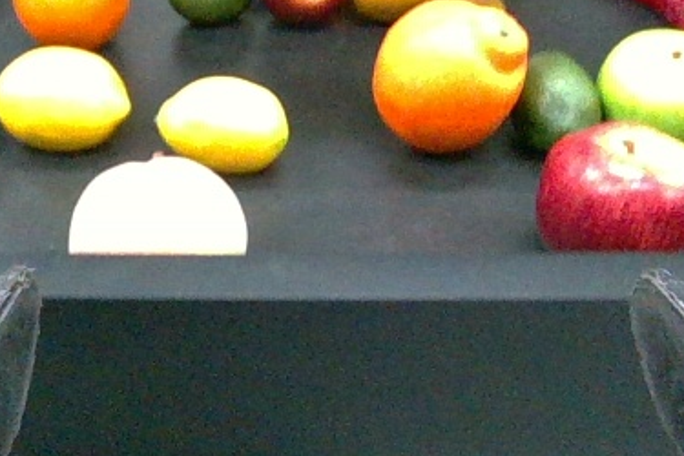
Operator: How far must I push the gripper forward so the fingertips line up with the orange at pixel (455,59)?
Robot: roughly 12.7 inches
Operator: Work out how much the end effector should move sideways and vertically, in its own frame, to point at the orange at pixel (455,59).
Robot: 4.0 inches to the right, 4.3 inches down
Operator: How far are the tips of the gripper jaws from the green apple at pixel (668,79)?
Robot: roughly 16.8 inches
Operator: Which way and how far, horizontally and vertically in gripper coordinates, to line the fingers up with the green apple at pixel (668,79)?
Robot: 9.4 inches to the right, 5.0 inches down
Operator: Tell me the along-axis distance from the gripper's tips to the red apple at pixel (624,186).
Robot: roughly 7.9 inches
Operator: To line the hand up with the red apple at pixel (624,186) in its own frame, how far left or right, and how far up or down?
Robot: 6.0 inches to the right, 4.6 inches down
